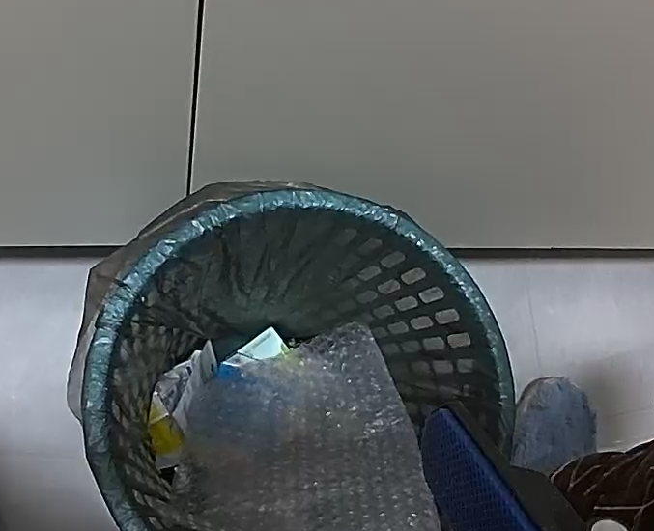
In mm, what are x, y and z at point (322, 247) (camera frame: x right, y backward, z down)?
(-3, -440, -13)

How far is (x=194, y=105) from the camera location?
0.32 m

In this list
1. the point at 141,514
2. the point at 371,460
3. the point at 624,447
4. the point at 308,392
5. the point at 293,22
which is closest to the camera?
the point at 293,22

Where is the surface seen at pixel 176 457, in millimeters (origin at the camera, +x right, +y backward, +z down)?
(-123, -476, 164)

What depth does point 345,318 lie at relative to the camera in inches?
20.07

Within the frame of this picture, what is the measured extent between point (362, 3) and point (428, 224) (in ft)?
0.89

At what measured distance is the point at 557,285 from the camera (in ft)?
2.36

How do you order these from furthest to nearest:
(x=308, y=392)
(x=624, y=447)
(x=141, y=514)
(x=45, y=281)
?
(x=624, y=447), (x=45, y=281), (x=308, y=392), (x=141, y=514)

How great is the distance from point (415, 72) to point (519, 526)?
0.28 metres

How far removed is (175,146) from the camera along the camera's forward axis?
1.174 feet

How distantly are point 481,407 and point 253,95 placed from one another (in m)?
0.26

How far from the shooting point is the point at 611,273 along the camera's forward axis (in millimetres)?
749

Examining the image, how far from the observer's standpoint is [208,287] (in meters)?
0.45

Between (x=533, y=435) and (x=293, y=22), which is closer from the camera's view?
(x=293, y=22)

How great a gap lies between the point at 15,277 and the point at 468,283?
0.45 metres

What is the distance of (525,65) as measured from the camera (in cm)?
31.8

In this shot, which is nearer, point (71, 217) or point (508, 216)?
point (71, 217)

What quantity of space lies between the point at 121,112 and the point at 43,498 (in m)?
0.40

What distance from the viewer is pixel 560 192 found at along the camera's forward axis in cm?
48.2

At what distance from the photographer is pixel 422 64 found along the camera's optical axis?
0.31 m

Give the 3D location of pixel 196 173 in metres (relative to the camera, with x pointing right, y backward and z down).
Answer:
(-0.087, -0.391, -0.062)

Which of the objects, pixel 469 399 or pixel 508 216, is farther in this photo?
pixel 508 216

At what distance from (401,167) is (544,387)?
1.183ft
